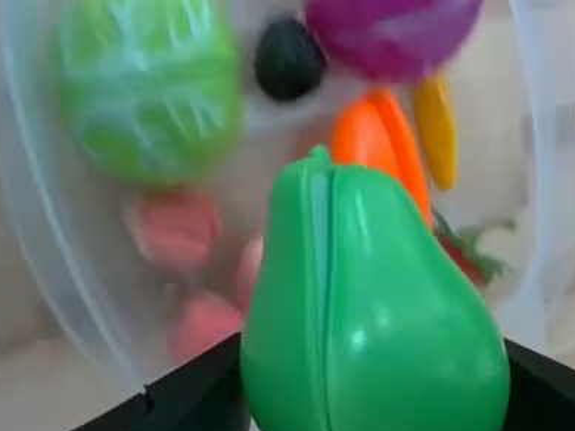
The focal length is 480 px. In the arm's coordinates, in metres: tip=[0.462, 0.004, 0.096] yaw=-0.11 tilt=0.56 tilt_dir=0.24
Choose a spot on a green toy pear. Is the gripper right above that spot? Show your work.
Green toy pear: at (363, 347)
Where the gripper would land: (368, 354)
Error right in the image ≈ -0.021 m
Error up in the image ≈ 0.013 m
Image right, in the arm's axes = (cos(yaw), sin(yaw)) = (cos(-0.11), sin(-0.11)) = (0.994, -0.110)
Image up, in the arm's axes = (-sin(yaw), cos(yaw)) = (0.110, 0.994)
Move = error right × image right + error up × image up = -0.021 × (0.994, -0.110) + 0.013 × (0.110, 0.994) = (-0.019, 0.015) m
New position = tip + move = (0.462, 0.004) + (-0.019, 0.015) = (0.443, 0.019) m
Length of the move = √((-0.019)² + 0.015²) = 0.024 m
Lined up (within 0.02 m)? 0.024 ≥ 0.02, so no
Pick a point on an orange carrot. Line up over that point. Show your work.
Orange carrot: at (381, 140)
Where the gripper would land: (368, 354)
Error right in the image ≈ 0.039 m
Error up in the image ≈ 0.054 m
Image right, in the arm's axes = (cos(yaw), sin(yaw)) = (cos(-0.11), sin(-0.11)) = (0.994, -0.110)
Image up, in the arm's axes = (-sin(yaw), cos(yaw)) = (0.110, 0.994)
Move = error right × image right + error up × image up = 0.039 × (0.994, -0.110) + 0.054 × (0.110, 0.994) = (0.045, 0.049) m
New position = tip + move = (0.462, 0.004) + (0.045, 0.049) = (0.507, 0.053) m
Length of the move = √(0.045² + 0.049²) = 0.067 m
Lined up before the move (within 0.02 m)? 0.067 ≥ 0.02, so no
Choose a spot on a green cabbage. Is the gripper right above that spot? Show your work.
Green cabbage: at (151, 89)
Where the gripper would land: (368, 354)
Error right in the image ≈ -0.037 m
Error up in the image ≈ 0.061 m
Image right, in the arm's axes = (cos(yaw), sin(yaw)) = (cos(-0.11), sin(-0.11)) = (0.994, -0.110)
Image up, in the arm's axes = (-sin(yaw), cos(yaw)) = (0.110, 0.994)
Move = error right × image right + error up × image up = -0.037 × (0.994, -0.110) + 0.061 × (0.110, 0.994) = (-0.030, 0.065) m
New position = tip + move = (0.462, 0.004) + (-0.030, 0.065) = (0.432, 0.069) m
Length of the move = √((-0.030)² + 0.065²) = 0.072 m
Lined up (within 0.02 m)? 0.072 ≥ 0.02, so no
